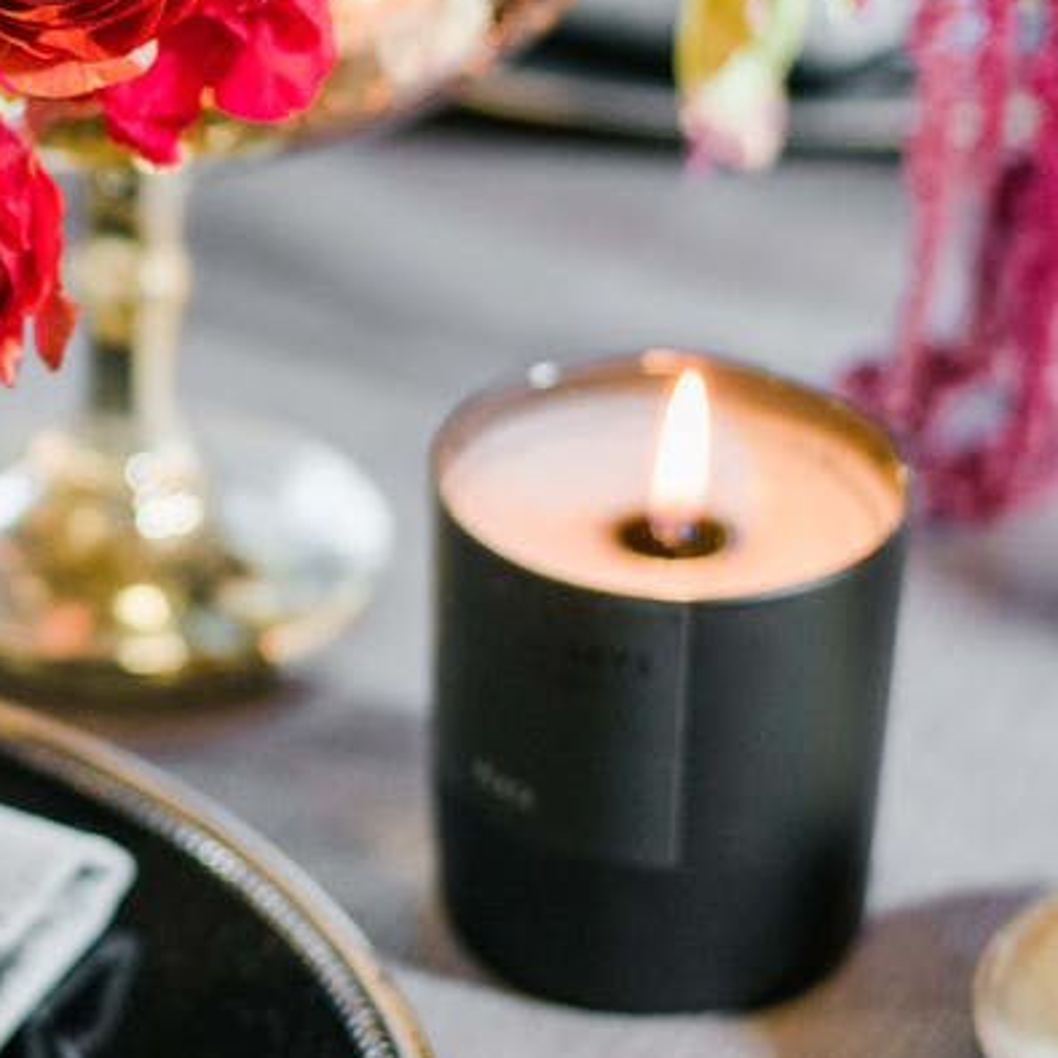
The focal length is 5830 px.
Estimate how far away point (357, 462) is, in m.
1.06
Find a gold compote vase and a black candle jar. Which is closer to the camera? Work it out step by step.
Gold compote vase: at (119, 435), depth ~ 104.0 cm
Black candle jar: at (662, 681), depth ~ 87.2 cm
Compare the depths: 87.2 < 104.0
Answer: black candle jar
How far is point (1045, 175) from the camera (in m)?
1.03
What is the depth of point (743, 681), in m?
0.87
